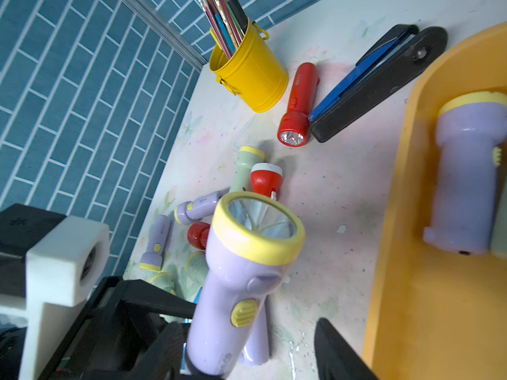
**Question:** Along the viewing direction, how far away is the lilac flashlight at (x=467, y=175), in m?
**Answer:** approx. 0.179 metres

